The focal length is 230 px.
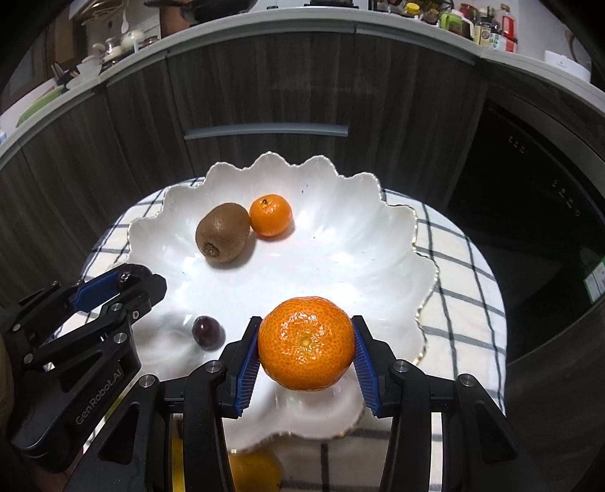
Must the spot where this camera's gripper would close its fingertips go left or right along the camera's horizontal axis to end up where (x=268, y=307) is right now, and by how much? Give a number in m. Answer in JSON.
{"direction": "left", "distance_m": 0.036}

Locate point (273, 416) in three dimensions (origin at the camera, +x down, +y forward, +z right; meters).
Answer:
(0.103, 0.129, -0.022)

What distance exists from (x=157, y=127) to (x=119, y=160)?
0.286m

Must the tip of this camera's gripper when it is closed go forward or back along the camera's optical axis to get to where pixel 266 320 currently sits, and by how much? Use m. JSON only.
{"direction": "back", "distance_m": 0.027}

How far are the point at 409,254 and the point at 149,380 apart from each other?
191 millimetres

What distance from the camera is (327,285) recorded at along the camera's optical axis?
222 mm

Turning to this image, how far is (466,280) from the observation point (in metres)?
0.230

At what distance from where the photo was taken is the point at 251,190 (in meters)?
0.269

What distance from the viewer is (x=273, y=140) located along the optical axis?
690mm

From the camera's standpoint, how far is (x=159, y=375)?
0.446 ft

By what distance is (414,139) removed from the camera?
0.606 meters

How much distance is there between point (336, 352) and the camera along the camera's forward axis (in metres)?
0.089

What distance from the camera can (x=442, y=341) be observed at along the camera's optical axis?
0.618ft

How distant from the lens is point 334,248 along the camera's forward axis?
247 millimetres

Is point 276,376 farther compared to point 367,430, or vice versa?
point 367,430

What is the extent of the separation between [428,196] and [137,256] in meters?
0.878

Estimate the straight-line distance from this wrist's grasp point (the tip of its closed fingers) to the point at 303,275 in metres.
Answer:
0.104

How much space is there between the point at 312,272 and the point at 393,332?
10.5 centimetres

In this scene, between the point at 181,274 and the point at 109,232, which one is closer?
the point at 181,274

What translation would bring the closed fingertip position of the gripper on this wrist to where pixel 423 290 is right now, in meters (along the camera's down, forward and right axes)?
(-0.015, 0.022, 0.082)

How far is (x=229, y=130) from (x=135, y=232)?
0.634 meters

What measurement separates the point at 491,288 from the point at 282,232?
0.268 m

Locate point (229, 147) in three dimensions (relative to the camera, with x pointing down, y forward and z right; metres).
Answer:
(-0.399, 0.719, -0.270)

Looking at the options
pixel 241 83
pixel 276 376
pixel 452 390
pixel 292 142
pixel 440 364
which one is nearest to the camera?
pixel 452 390

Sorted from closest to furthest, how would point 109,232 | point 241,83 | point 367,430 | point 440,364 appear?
1. point 367,430
2. point 440,364
3. point 109,232
4. point 241,83

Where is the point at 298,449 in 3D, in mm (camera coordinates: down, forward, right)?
(147, 138, -7)
